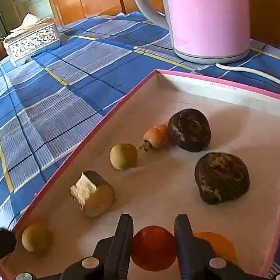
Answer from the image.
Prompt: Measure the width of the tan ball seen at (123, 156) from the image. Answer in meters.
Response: About 0.026 meters.

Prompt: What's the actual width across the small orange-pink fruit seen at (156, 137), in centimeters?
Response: About 2.5 centimeters.

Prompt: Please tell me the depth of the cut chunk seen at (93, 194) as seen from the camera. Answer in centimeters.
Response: About 16.6 centimeters.

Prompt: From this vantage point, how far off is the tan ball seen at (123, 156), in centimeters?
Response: About 19.6 centimeters.

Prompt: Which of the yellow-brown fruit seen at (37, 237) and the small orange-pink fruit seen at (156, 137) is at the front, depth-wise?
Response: The yellow-brown fruit.

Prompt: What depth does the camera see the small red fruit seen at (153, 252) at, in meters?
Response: About 0.103 meters.

